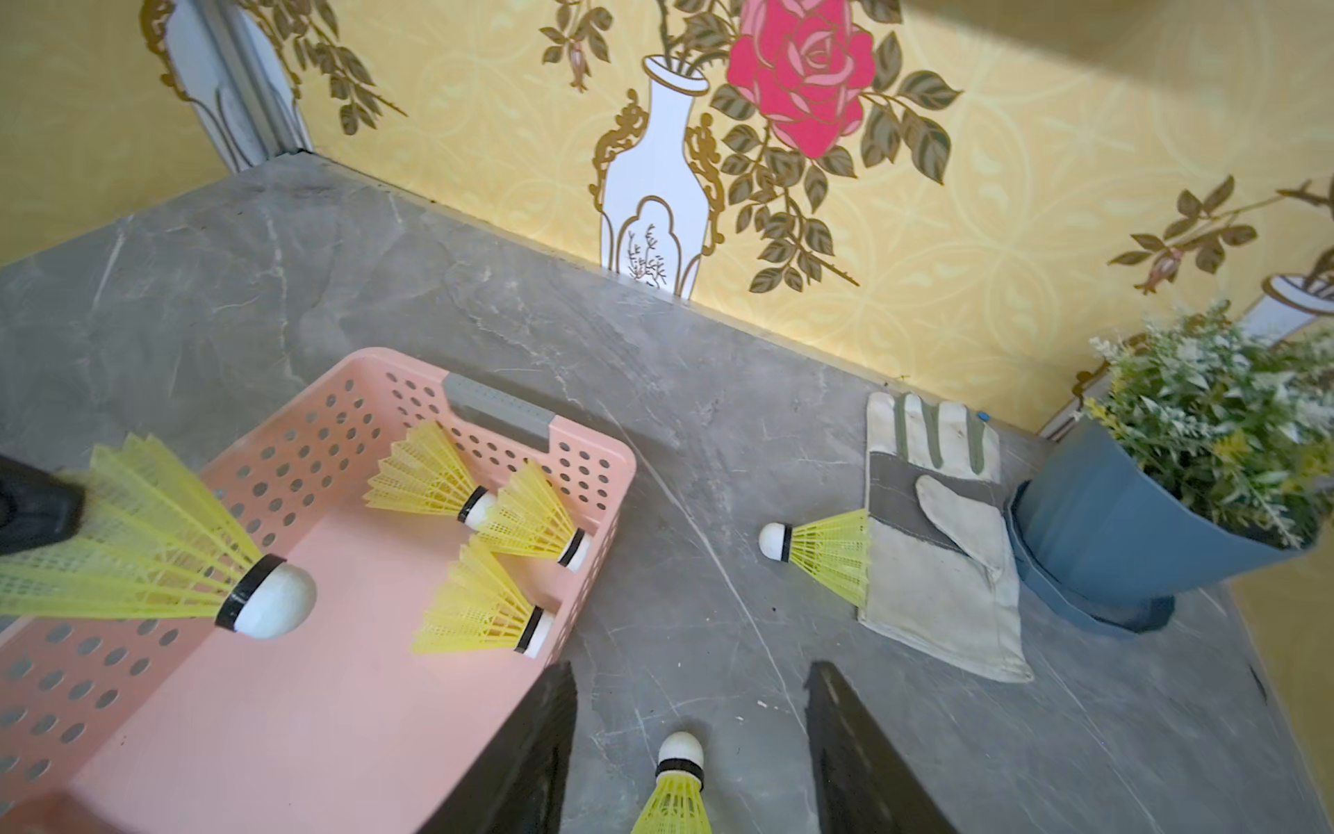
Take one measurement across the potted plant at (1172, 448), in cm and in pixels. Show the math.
True span ≈ 18.1 cm
Edges: (1172, 326), (1172, 594)
Span in the image = 594 - 326 = 268 px
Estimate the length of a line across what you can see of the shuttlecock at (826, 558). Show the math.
True span ≈ 7.1 cm
Edges: (768, 558), (867, 558)
Span in the image = 867 - 768 = 99 px
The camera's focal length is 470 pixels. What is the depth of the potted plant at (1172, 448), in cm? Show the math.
Depth = focal length · true span / span in the image = 470 · 18.1 / 268 = 31.7 cm
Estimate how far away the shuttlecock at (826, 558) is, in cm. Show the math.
Depth = focal length · true span / span in the image = 470 · 7.1 / 99 = 33.7 cm
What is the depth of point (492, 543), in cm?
30.8
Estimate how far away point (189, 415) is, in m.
0.368
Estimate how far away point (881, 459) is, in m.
0.452
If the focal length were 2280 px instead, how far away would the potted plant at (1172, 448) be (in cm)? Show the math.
Depth = focal length · true span / span in the image = 2280 · 18.1 / 268 = 154.0 cm
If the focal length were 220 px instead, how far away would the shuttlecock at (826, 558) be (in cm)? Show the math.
Depth = focal length · true span / span in the image = 220 · 7.1 / 99 = 15.8 cm
